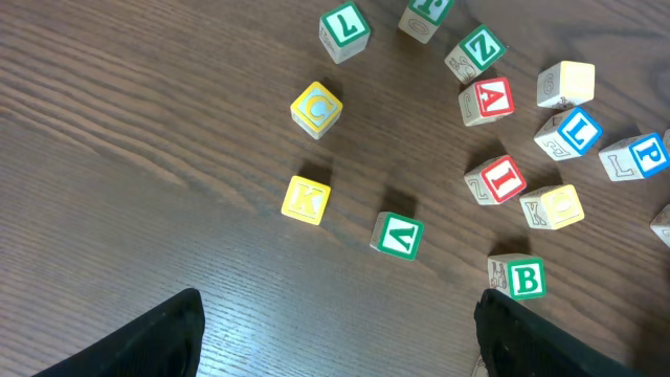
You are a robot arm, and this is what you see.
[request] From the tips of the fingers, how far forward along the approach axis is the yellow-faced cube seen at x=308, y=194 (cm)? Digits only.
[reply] 15.4
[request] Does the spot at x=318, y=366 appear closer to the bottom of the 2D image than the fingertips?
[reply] yes
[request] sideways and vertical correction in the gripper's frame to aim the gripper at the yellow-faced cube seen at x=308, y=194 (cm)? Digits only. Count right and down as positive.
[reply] (-2.1, 4.2)
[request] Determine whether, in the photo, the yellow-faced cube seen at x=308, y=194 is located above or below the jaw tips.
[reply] above
